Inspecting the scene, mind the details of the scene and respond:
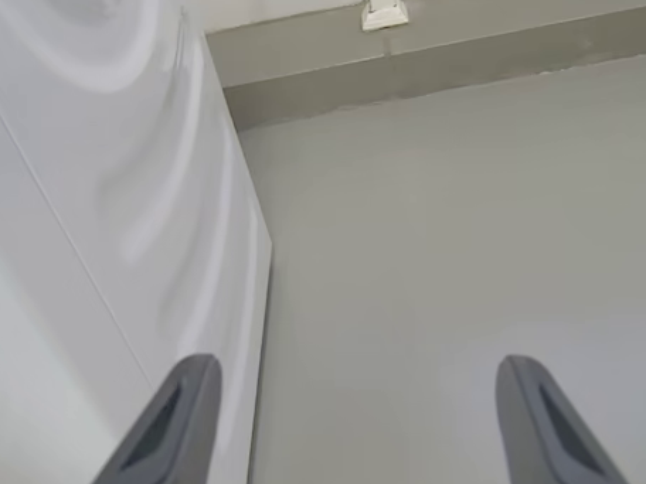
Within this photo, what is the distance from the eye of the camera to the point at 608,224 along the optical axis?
719mm

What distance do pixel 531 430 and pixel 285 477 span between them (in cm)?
50.9

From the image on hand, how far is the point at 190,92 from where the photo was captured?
1.880ft

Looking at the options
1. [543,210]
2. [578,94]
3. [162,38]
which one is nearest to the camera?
[162,38]

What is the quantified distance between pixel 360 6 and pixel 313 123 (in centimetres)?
21.6

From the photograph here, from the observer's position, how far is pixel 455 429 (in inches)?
22.08

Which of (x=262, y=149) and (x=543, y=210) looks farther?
(x=262, y=149)

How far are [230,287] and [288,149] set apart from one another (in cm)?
45.9

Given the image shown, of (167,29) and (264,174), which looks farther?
(264,174)

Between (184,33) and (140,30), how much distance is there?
0.11 m

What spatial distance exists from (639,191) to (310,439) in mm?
452

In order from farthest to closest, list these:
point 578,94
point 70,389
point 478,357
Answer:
point 578,94 > point 478,357 > point 70,389

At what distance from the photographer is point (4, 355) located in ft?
1.06

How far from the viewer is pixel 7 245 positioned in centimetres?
29.7

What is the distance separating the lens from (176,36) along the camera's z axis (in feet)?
1.83

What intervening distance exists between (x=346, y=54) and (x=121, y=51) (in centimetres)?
59.5

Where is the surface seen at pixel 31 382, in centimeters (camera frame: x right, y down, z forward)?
(-14.0, 6.9, 33.4)

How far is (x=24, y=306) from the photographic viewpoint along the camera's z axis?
0.31m

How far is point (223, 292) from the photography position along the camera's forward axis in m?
0.57

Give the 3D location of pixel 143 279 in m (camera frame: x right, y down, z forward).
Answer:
(-0.108, 0.024, 0.424)

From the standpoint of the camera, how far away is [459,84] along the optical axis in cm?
100.7

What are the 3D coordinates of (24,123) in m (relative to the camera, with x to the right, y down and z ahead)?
(-0.138, -0.055, 0.324)

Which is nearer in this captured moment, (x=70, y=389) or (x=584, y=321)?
(x=70, y=389)
